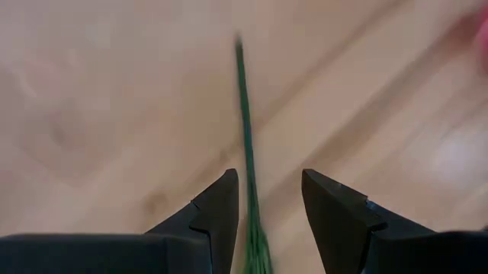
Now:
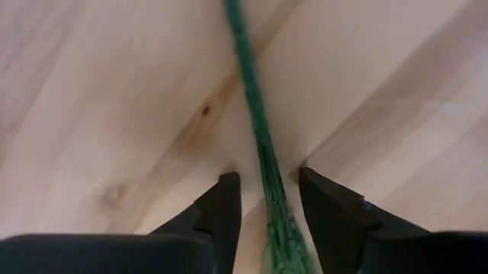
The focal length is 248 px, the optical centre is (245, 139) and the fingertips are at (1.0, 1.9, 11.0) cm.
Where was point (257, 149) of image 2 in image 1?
[247, 177]
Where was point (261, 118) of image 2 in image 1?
[251, 160]
